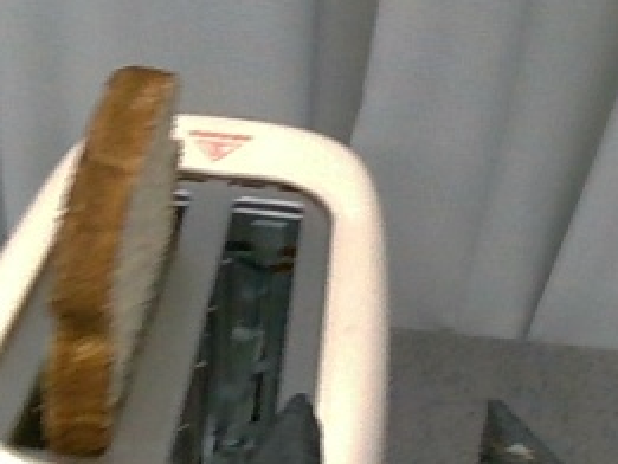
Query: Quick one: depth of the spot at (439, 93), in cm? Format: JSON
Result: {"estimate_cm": 46.3}
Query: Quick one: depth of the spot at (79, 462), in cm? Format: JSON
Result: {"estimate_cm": 23.1}
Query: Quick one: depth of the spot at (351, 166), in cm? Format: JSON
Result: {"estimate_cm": 35.6}
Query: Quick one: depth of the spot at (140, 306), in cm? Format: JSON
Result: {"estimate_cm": 25.8}
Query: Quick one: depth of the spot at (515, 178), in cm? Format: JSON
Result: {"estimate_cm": 50.2}
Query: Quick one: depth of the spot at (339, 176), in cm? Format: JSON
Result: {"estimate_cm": 34.7}
